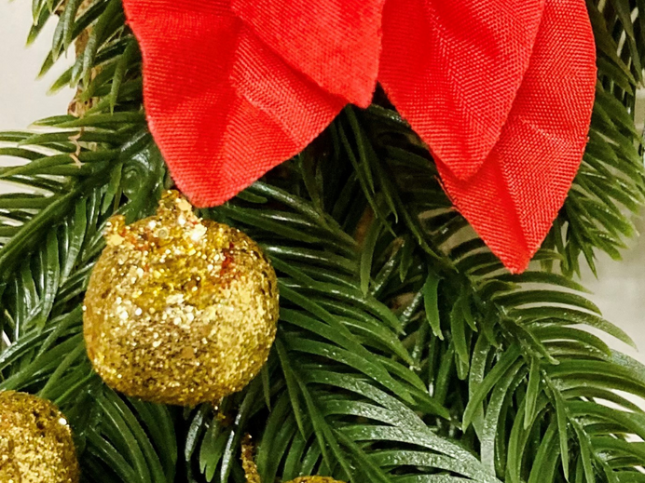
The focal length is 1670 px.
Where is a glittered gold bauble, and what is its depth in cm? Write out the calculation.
Pixel: (180, 308)
Opposite edges: (174, 193), (185, 405)
Apparent size = sqrt((185 - 174)^2 + (405 - 193)^2) = 212 px
True size: about 2.8 cm
Depth = focal length * true size / apparent size = 1670 * 2.8 / 212 = 22.1 cm
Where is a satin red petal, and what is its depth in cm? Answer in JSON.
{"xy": [207, 35], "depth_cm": 22.5}
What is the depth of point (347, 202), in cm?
27.8
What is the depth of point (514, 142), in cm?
24.1
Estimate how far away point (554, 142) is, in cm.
24.2
